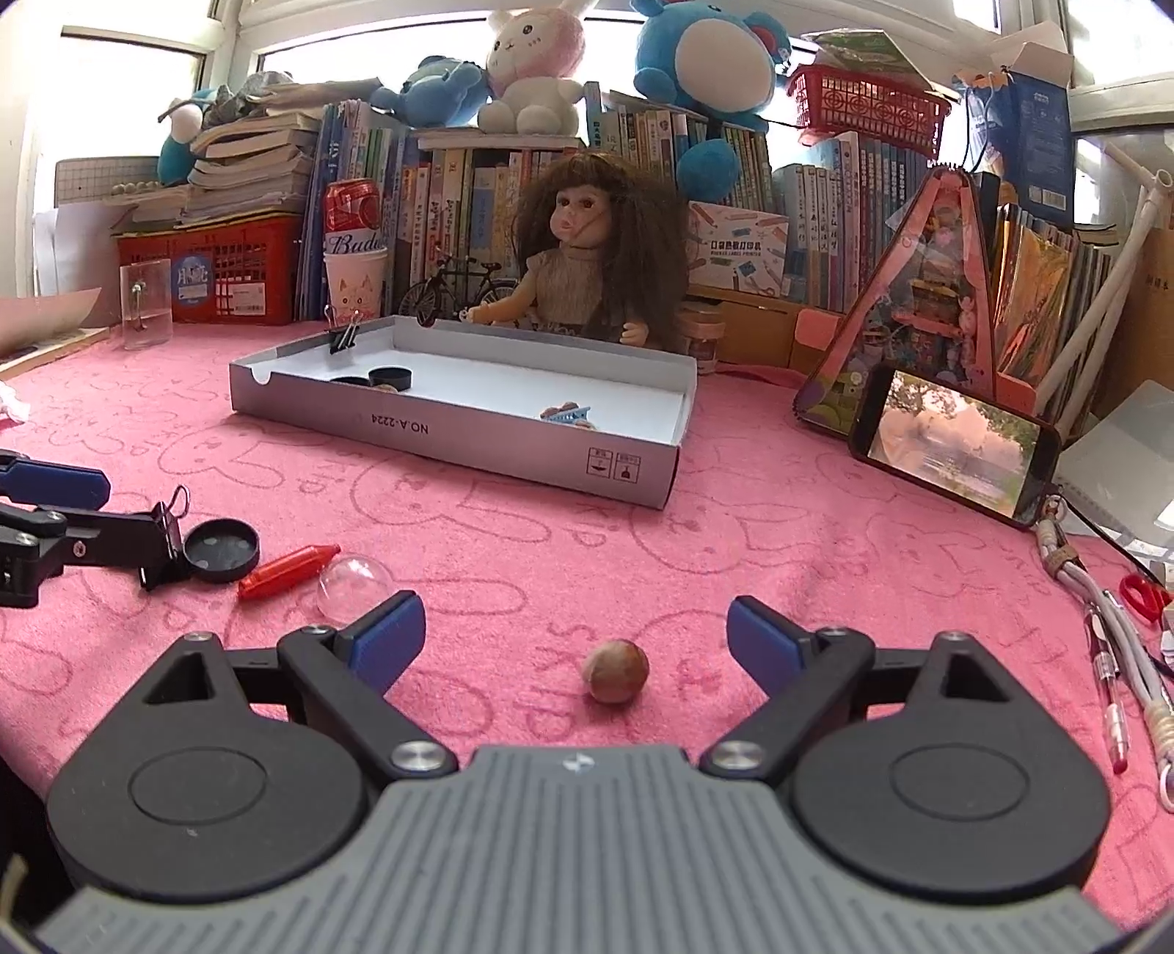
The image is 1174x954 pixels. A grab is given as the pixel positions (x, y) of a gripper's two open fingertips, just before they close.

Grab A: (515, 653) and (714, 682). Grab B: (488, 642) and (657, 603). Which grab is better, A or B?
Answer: A

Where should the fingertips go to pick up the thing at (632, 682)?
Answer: [[613, 635], [618, 740]]

